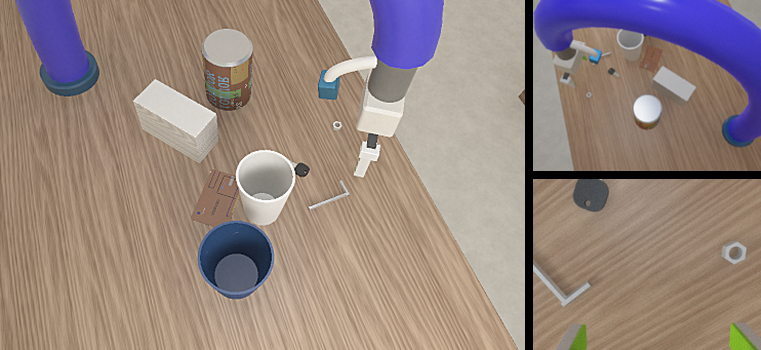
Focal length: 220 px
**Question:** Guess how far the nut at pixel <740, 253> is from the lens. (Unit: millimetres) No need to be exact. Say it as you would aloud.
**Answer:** One hundred forty-eight millimetres.

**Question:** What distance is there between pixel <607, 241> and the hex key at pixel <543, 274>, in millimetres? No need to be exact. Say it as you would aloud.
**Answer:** Fifty millimetres.

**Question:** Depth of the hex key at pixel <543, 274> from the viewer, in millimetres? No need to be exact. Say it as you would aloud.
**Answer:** One hundred forty-seven millimetres.

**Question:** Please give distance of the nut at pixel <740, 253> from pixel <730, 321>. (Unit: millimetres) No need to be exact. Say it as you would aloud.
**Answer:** Fifty millimetres.

